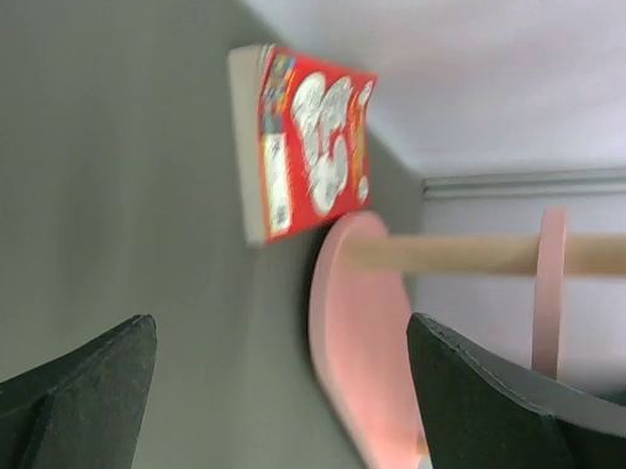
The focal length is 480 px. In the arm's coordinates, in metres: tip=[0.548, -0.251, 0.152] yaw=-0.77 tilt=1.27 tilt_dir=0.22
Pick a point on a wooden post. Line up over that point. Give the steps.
Wooden post: at (493, 253)
Where the gripper would land: (38, 316)
Offset right in the picture ~ 0.285 m
Offset up in the picture ~ 0.039 m
Picture right, in the arm's axes = (cos(yaw), sin(yaw)) = (cos(-0.77), sin(-0.77)) = (0.718, -0.696)
Picture up, in the arm's axes = (-sin(yaw), cos(yaw)) = (0.696, 0.718)
Move = offset right * picture right + offset up * picture up = 0.285 * (0.718, -0.696) + 0.039 * (0.696, 0.718) = (0.232, -0.170) m
Goal = tip + move = (0.548, -0.251) + (0.232, -0.170) = (0.780, -0.421) m
Length of the move = sqrt(0.232**2 + (-0.170)**2) = 0.288 m
Lined up to begin with (within 0.02 m)? 0.288 >= 0.02, so no
